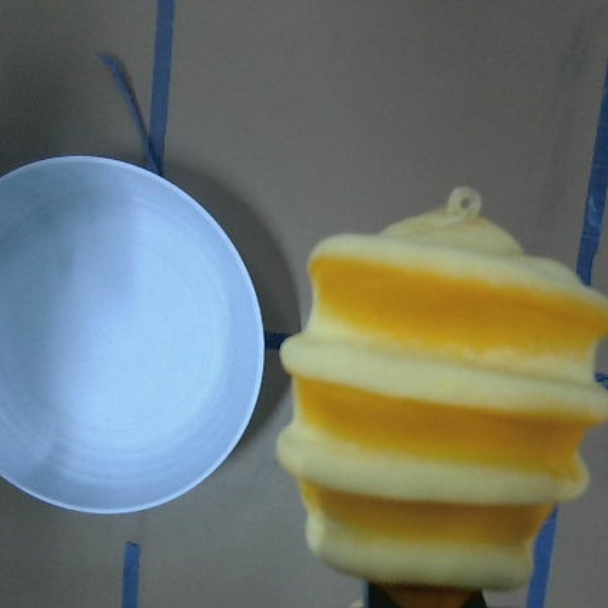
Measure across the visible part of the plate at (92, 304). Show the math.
Physical size ≈ 20.0 cm
Opposite edges: (94, 158), (94, 511)
Apparent size = 511 − 158 = 353 px
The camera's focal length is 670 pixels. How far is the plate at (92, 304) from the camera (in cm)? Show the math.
Distance = focal length × physical size ÷ apparent size = 670 × 20.0 ÷ 353 = 38.0 cm
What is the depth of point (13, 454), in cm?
39.4
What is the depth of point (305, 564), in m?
0.404
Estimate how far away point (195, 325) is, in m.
0.386
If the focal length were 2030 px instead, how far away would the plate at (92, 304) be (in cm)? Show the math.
Distance = focal length × physical size ÷ apparent size = 2030 × 20.0 ÷ 353 = 115.0 cm
